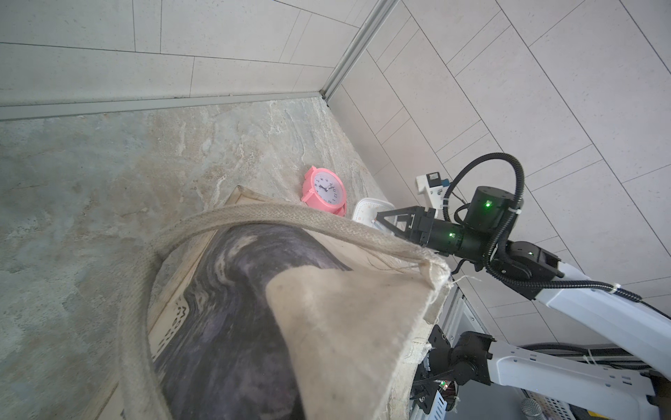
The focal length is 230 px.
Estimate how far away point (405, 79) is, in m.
0.649
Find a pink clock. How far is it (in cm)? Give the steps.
Pixel: (325, 196)
Endpoints: (303, 183), (346, 196)
Size in the image = sqrt((346 - 303)^2 + (196 - 183)^2) = 45 px
Real size: about 11.4 cm
Depth = focal length * real size / size in the image = 230 * 11.4 / 45 = 58.3 cm
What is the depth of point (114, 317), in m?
0.291
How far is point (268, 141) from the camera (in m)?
0.551
